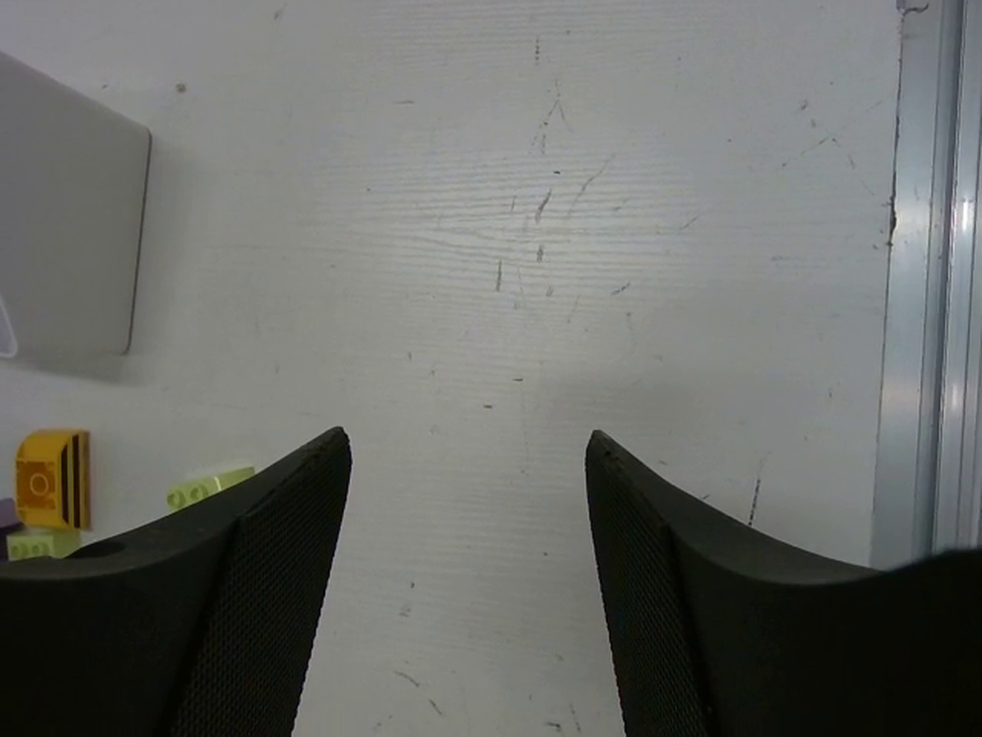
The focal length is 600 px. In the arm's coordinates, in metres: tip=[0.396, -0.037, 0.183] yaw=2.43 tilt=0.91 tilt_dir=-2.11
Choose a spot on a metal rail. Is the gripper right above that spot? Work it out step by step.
Metal rail: at (925, 307)
Spot straight below the gripper: (550, 411)
Gap right in the image ~ 0.176 m
Gap up in the image ~ 0.052 m
Image right, in the arm's axes = (cos(yaw), sin(yaw)) = (cos(2.43), sin(2.43)) = (-0.757, 0.653)
Image up, in the arm's axes = (-sin(yaw), cos(yaw)) = (-0.653, -0.757)
Move = gap right * image right + gap up * image up = 0.176 * (-0.757, 0.653) + 0.052 * (-0.653, -0.757) = (-0.167, 0.076) m
Goal = tip + move = (0.396, -0.037) + (-0.167, 0.076) = (0.229, 0.039) m
Distance to move = sqrt((-0.167)**2 + 0.076**2) = 0.183 m
Lined up (within 0.02 m)? 0.183 >= 0.02, so no
